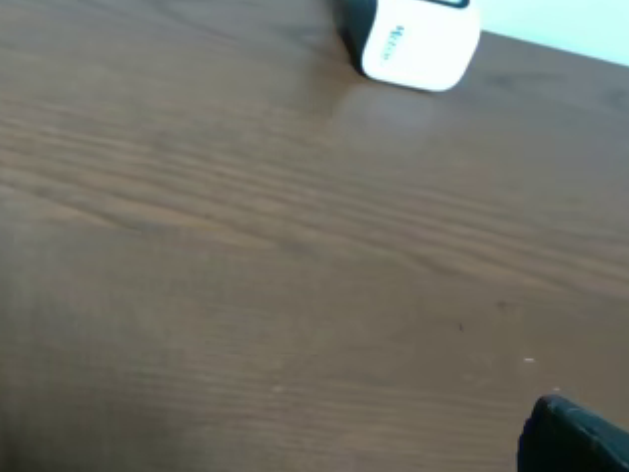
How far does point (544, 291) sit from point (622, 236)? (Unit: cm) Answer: Around 11.5 centimetres.
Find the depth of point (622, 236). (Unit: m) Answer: Around 0.483 metres.
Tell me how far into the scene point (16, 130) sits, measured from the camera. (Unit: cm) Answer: Around 33.1 centimetres.
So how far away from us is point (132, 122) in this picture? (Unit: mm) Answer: Around 371 millimetres.
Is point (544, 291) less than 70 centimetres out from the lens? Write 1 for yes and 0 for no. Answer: 1
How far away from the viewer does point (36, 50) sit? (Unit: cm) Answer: Around 38.5 centimetres.
